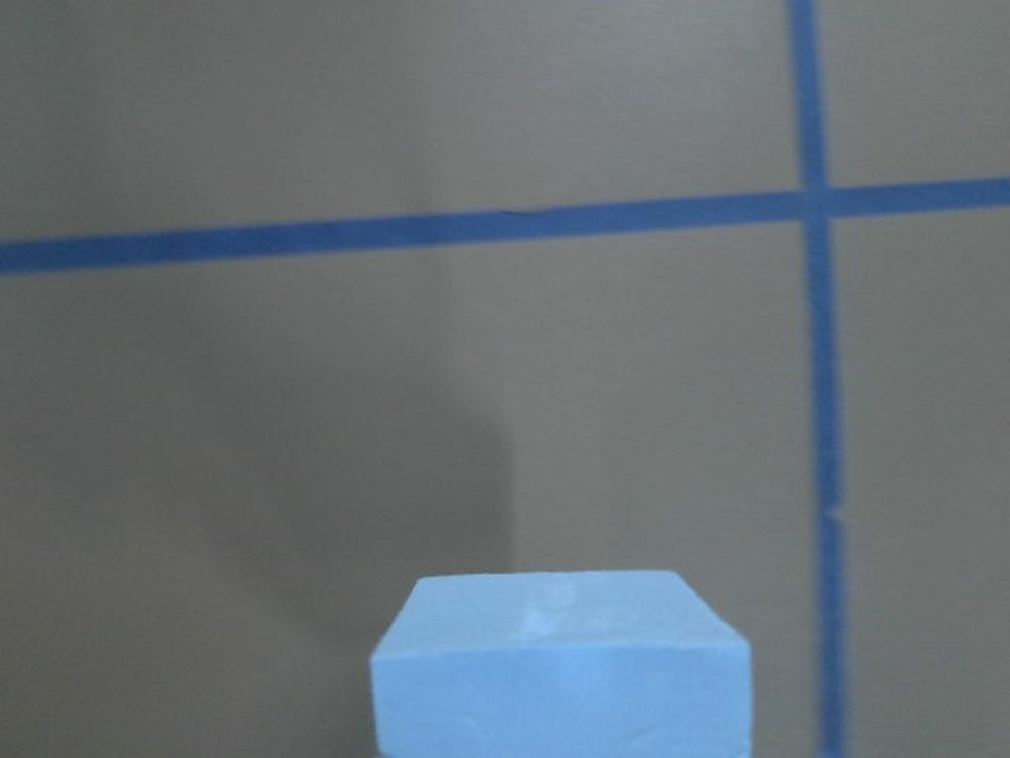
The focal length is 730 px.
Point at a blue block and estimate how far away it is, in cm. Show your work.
Position in the image: (587, 664)
Edges: (371, 664), (750, 664)
Size in pixels = 750 - 371 = 379 px
Real size: about 6.5 cm
Distance = focal length * real size / size in pixels = 730 * 6.5 / 379 = 12.5 cm
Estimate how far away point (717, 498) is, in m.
0.24
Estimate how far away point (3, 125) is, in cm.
21.5
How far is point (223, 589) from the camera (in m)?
0.23
